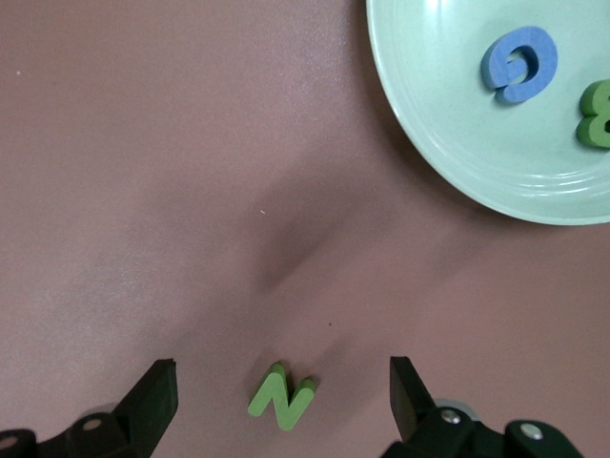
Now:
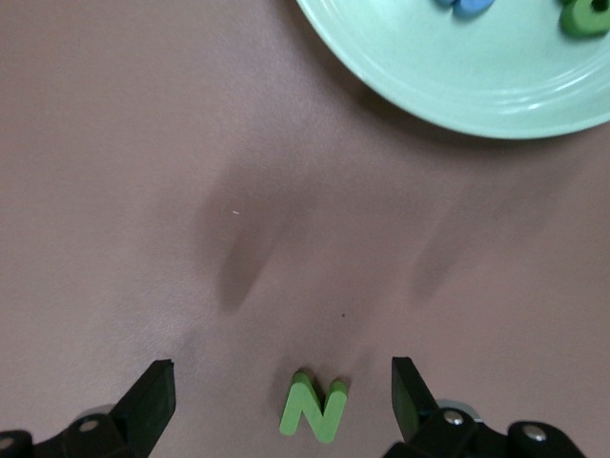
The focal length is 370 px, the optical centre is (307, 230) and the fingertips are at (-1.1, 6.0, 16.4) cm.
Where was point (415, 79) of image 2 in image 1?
[448, 144]
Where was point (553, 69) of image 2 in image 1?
[561, 166]
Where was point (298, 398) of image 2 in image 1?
[272, 386]
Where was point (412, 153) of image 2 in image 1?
[427, 202]
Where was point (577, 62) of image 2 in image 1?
[582, 166]
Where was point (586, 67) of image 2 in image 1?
[588, 172]
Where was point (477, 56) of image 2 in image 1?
[503, 138]
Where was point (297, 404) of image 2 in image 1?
[269, 390]
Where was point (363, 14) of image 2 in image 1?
[421, 76]
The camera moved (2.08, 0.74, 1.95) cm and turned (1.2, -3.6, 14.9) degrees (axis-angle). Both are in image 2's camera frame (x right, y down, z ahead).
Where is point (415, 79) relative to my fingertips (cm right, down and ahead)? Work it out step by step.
In image 1: (448, 144)
Lens distortion: small
Without the rotation = (448, 144) rotated by (-1.2, 3.6, -14.9) degrees = (447, 113)
Shift in y = 113 - 79 = 34 px
Pixels from centre = 113 - 230 = -117 px
Depth = (focal length · move down - pixels from centre · move ahead) / shift = (370 · 0.74 - (-117) · 1.95) / 34 = (273.8 - (-228.15)) / 34 = 501.95 / 34 = 14.8 cm
Right of the camera = (x - centre x) · depth / focal length = (415 - 307) · 14.8 / 370 = 4.3 cm
Down from the camera = (y - centre y) · depth / focal length = (79 - 230) · 14.8 / 370 = -6.0 cm
From the fingertips = (right, down, depth) - fingertips = (4.3, -6.0, 14.8) - (-1.1, 6.0, 16.4) = (5.4, -12.0, -1.6) cm
Would the fingertips close on that exact spot? no
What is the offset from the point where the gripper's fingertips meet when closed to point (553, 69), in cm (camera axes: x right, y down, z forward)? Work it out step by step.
In image 1: (561, 166)
Lens distortion: small
Without the rotation = (561, 166) rotated by (-1.2, 3.6, -14.9) degrees = (569, 103)
Shift in y = 103 - 69 = 34 px
Pixels from centre = 103 - 230 = -127 px
Depth = (focal length · move down - pixels from centre · move ahead) / shift = (370 · 0.74 - (-127) · 1.95) / 34 = (273.8 - (-247.65)) / 34 = 521.45 / 34 = 15.3 cm
Right of the camera ≈ 10.3 cm
Down from the camera ≈ -6.8 cm
From the fingertips = (right, down, depth) - fingertips = (10.3, -6.8, 15.3) - (-1.1, 6.0, 16.4) = (11.4, -12.8, -1.1) cm
Would the fingertips close on that exact spot? no
